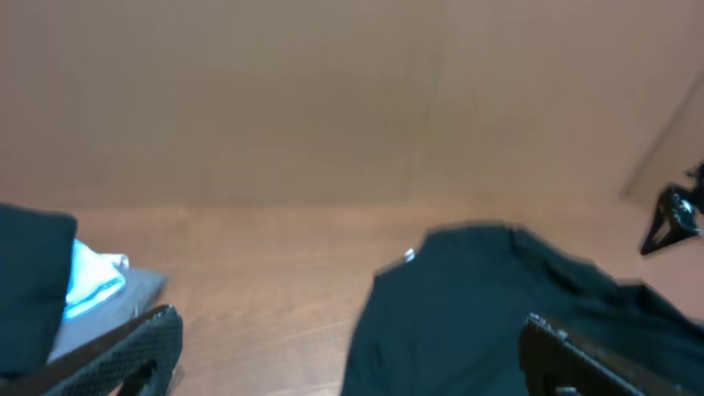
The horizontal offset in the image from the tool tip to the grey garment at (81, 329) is 275 millimetres to the left.
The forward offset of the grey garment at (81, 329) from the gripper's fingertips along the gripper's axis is 192 millimetres.
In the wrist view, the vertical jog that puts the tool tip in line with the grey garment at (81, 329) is 204 millimetres down.
